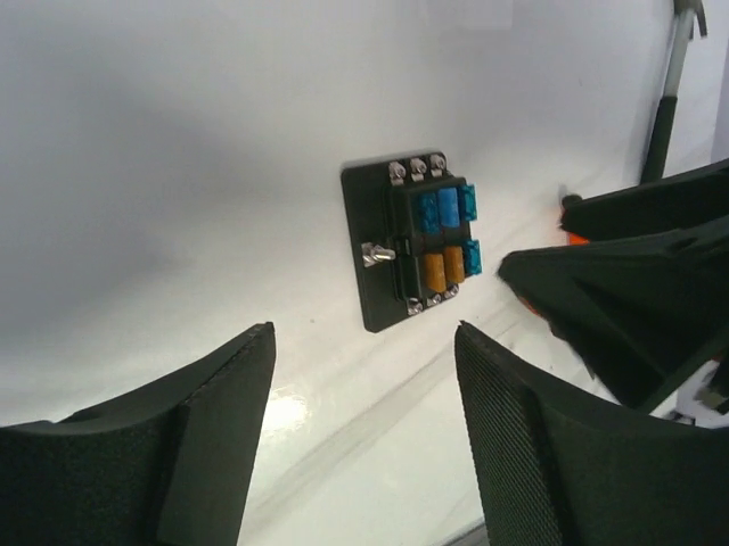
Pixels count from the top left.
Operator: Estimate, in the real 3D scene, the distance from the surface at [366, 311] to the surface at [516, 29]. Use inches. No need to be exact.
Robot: They're about 8 in apart.
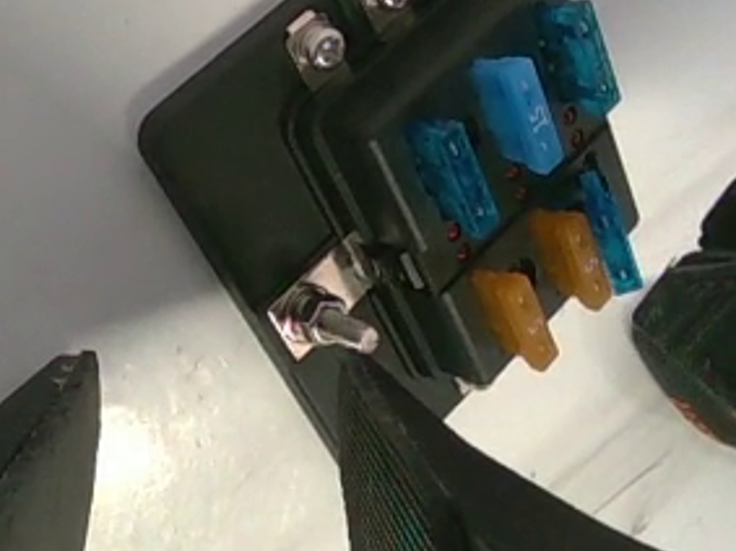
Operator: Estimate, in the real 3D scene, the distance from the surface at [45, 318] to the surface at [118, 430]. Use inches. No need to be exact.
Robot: They're about 1 in apart.
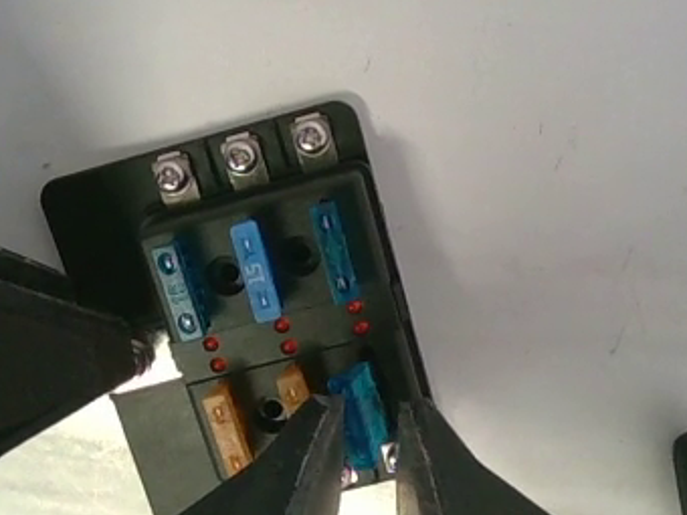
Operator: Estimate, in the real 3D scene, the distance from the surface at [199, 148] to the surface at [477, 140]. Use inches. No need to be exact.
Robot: They're about 2 in apart.
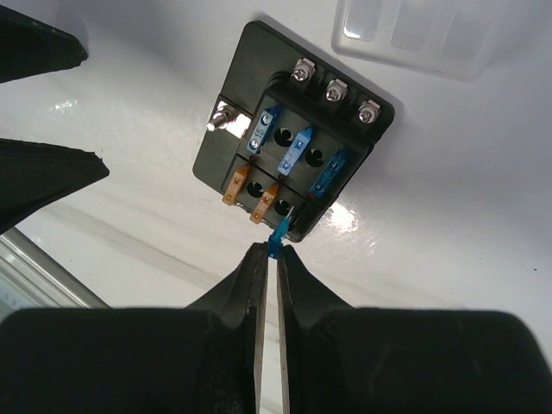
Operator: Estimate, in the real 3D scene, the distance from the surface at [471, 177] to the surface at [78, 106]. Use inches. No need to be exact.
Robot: They're about 8 in apart.
